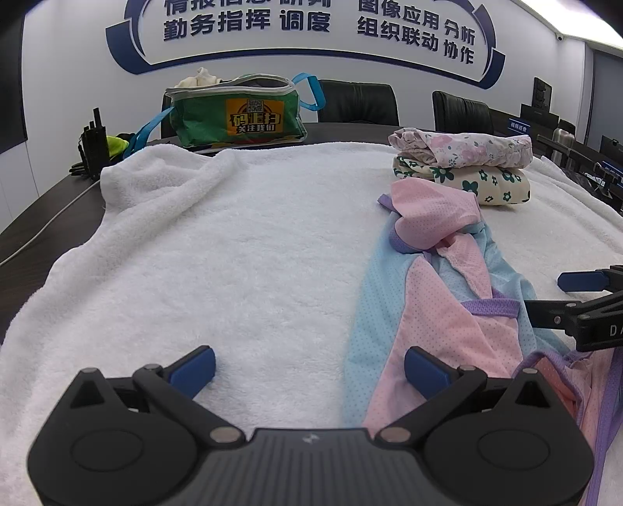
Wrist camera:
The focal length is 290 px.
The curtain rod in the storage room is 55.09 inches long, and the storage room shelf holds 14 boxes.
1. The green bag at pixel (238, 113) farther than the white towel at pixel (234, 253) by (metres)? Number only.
0.277
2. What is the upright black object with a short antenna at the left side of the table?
A handheld two-way radio
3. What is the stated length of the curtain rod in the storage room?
The curtain rod in the storage room is 55.09 inches long.
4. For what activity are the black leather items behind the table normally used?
Sitting
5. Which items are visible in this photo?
The photo shows a white towel on a table, pastel garments, folded fabrics, a green bag, a handheld radio, black chairs, a wall sign and black gripper parts with blue tips.
